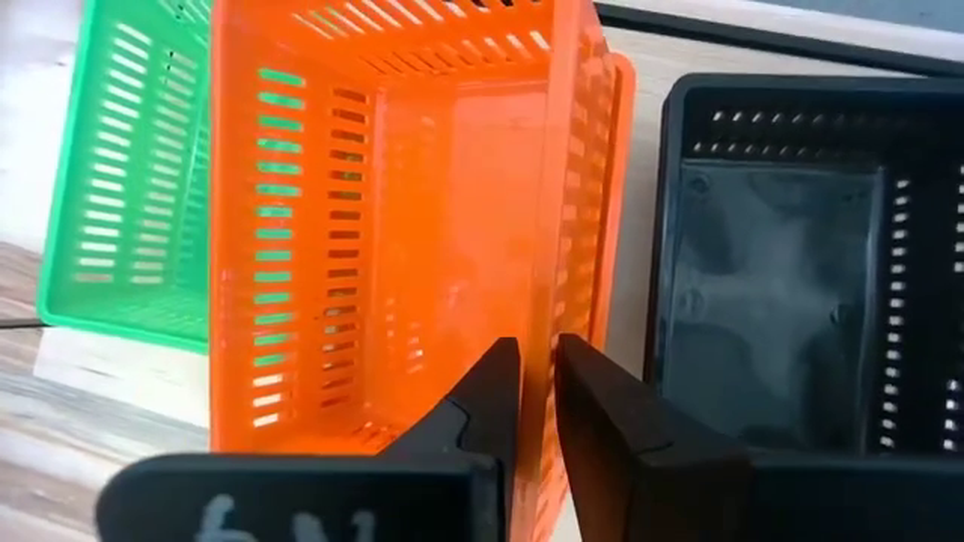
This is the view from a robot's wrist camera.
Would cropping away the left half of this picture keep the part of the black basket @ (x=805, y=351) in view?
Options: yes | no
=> yes
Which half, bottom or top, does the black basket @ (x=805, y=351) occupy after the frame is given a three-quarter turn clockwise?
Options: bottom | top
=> top
